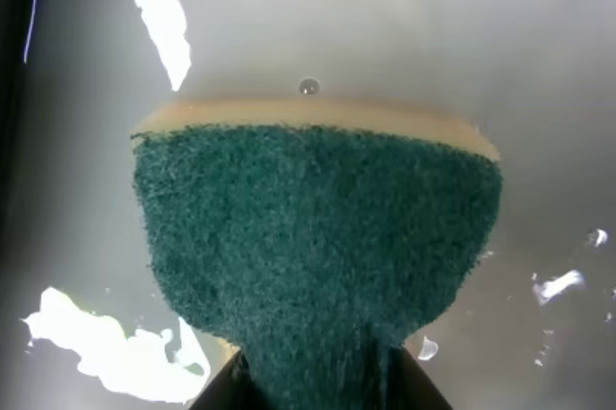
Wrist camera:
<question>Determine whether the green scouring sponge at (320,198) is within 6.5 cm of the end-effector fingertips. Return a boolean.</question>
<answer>true</answer>
